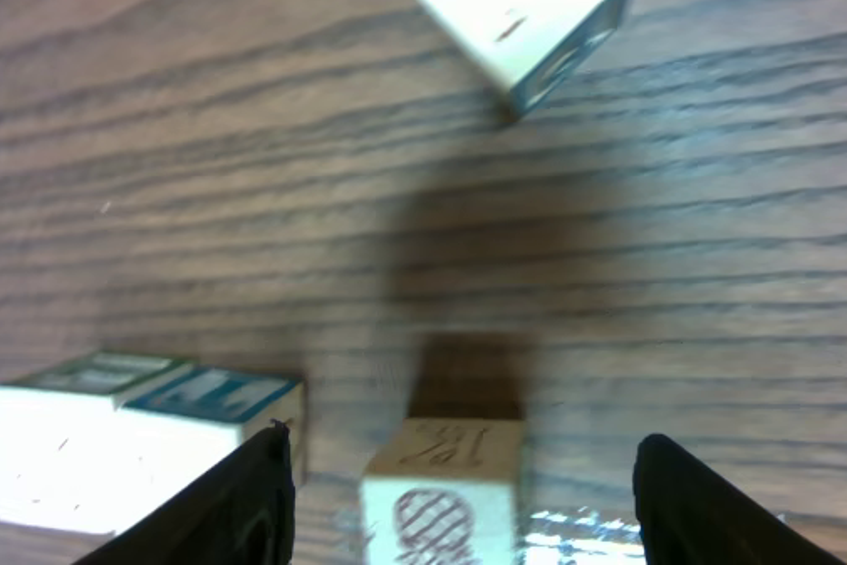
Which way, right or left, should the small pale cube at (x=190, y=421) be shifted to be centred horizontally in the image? Right.
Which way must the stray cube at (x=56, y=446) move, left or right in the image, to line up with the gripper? Right.
